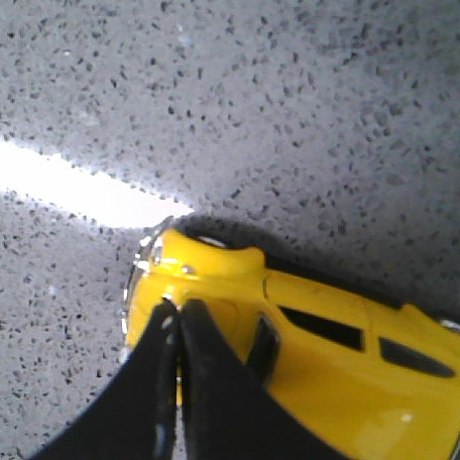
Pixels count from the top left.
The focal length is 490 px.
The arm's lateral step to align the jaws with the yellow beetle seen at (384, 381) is 1.8 inches right.
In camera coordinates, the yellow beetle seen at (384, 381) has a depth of 4.6 inches.
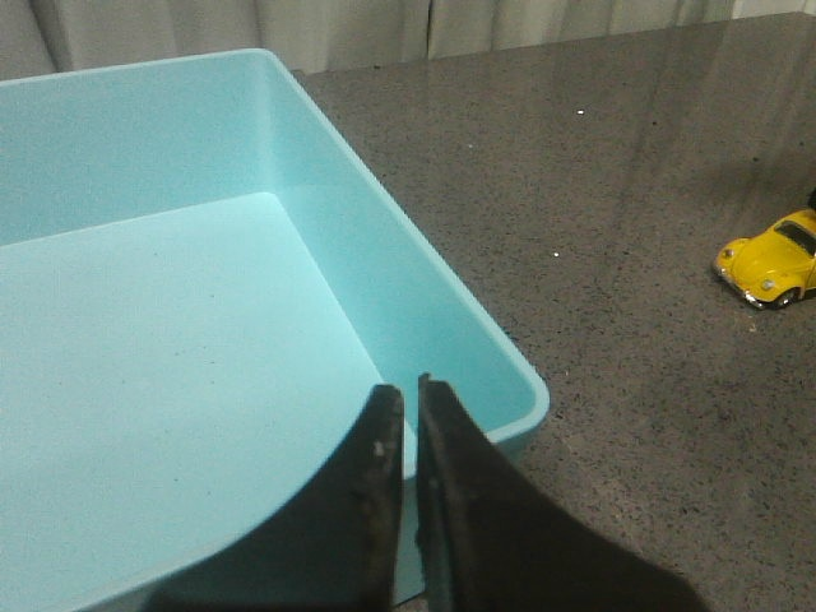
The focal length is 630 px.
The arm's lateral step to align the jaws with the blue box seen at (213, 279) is 4.4 inches left.
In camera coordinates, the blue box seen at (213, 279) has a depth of 14.7 inches.
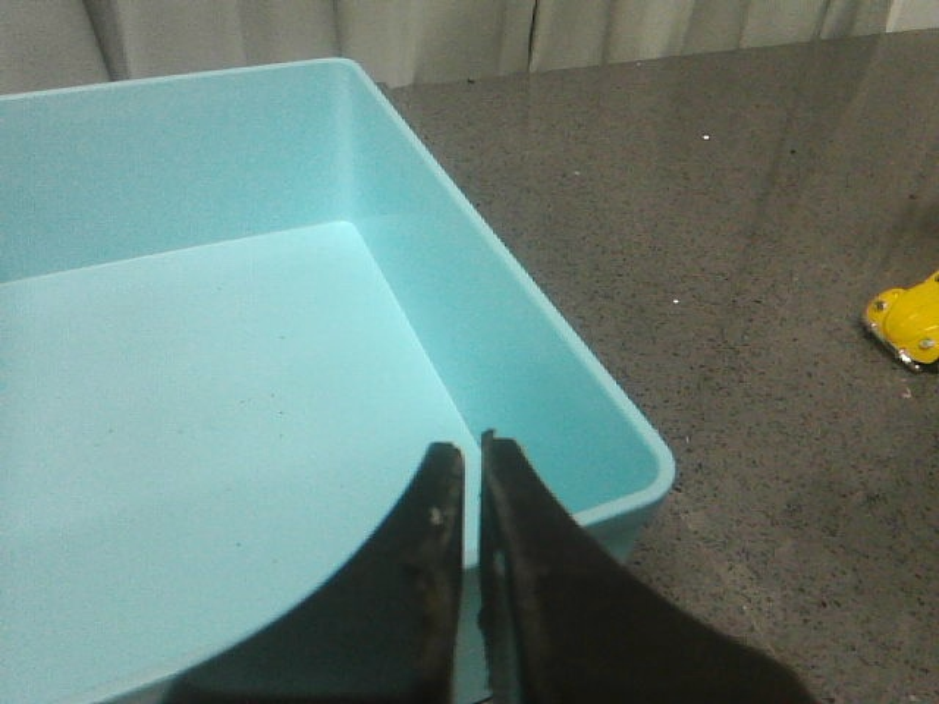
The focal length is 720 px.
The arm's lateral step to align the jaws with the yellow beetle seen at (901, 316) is 9.1 inches right.
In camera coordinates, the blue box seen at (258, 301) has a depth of 15.2 inches.
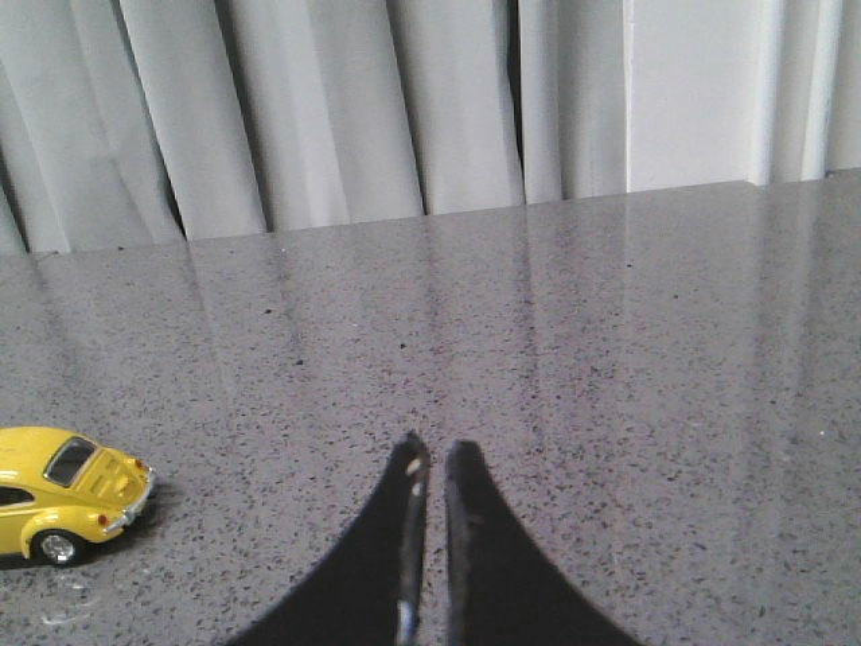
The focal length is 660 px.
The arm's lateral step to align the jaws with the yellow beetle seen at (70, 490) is 5.3 inches left.
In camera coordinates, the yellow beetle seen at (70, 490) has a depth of 9.7 inches.
